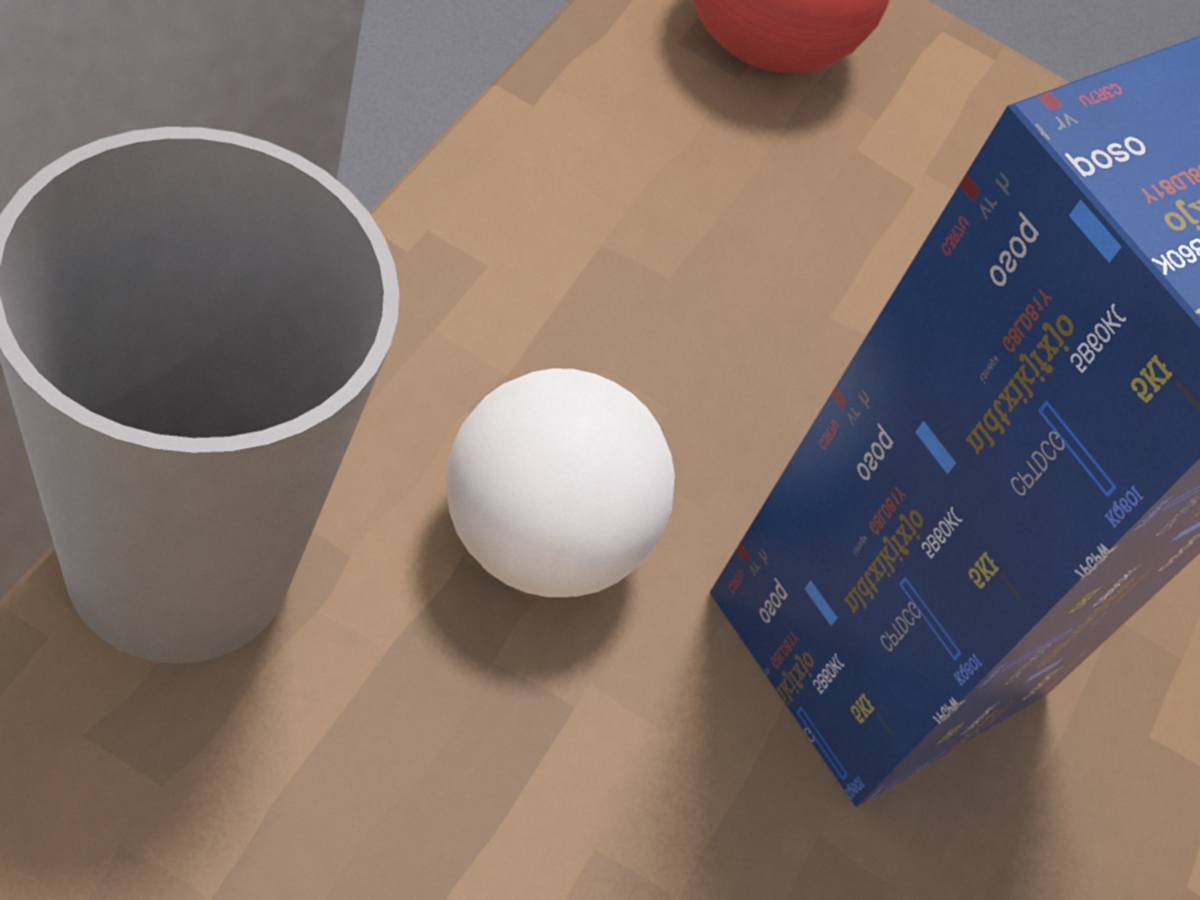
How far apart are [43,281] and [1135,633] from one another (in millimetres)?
306

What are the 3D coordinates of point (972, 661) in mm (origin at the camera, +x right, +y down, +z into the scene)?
(80, 45, 369)

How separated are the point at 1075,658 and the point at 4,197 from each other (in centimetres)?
37.6

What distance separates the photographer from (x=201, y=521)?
33.8 centimetres

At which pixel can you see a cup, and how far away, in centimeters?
[188,343], 39.7 centimeters

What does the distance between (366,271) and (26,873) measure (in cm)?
15.3

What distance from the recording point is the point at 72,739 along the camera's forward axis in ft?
1.296

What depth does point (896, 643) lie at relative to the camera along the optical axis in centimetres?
39.0

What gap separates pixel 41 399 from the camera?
311 mm

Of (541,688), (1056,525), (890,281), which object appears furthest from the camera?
(890,281)

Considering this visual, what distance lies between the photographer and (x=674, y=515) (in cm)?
46.6

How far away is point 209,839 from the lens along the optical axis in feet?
1.279

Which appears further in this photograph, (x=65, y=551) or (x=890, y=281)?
(x=890, y=281)

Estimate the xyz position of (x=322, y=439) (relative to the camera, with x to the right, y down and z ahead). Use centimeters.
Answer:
(-5.3, -0.2, 32.9)

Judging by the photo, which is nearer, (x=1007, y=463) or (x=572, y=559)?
(x=1007, y=463)

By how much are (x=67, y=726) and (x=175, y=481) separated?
104 mm

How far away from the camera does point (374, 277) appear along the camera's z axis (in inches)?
13.63

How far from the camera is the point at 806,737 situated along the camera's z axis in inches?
17.29
